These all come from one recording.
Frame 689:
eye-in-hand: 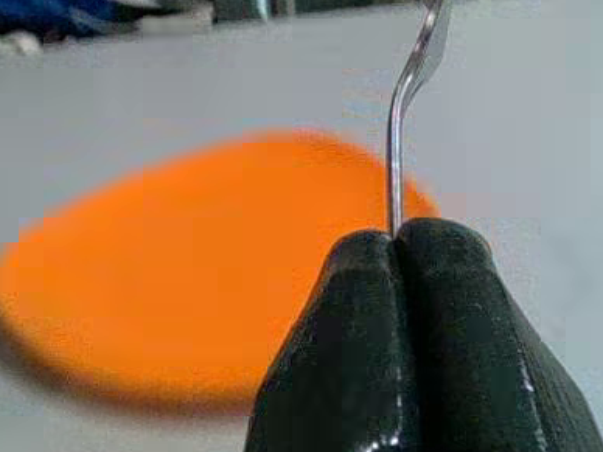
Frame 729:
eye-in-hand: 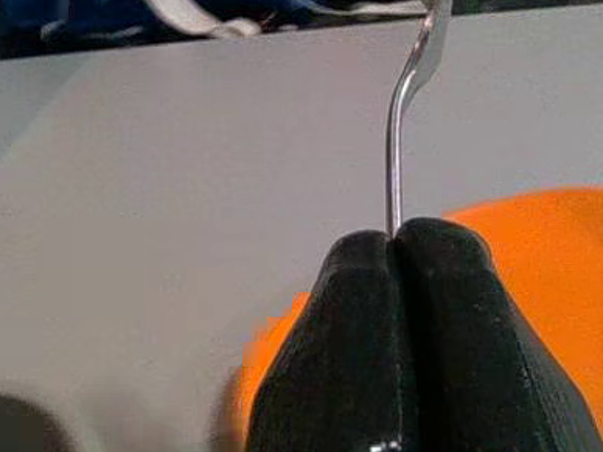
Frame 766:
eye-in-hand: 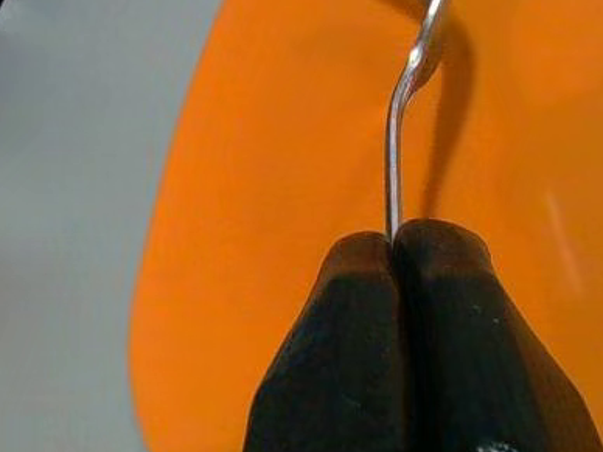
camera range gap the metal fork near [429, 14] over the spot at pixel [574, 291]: 2.1 cm
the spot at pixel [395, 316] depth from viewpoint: 7.2 cm
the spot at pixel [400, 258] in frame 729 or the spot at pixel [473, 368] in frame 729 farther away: the spot at pixel [400, 258] in frame 729
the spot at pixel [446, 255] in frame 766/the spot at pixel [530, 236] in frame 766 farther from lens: the spot at pixel [530, 236] in frame 766
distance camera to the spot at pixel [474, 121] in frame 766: 12.4 cm
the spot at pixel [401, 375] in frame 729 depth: 6.3 cm
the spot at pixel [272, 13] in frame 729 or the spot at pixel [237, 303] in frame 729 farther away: the spot at pixel [272, 13] in frame 729
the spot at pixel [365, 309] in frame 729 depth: 7.1 cm
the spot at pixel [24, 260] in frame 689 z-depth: 29.2 cm
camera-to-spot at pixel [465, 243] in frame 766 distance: 8.4 cm
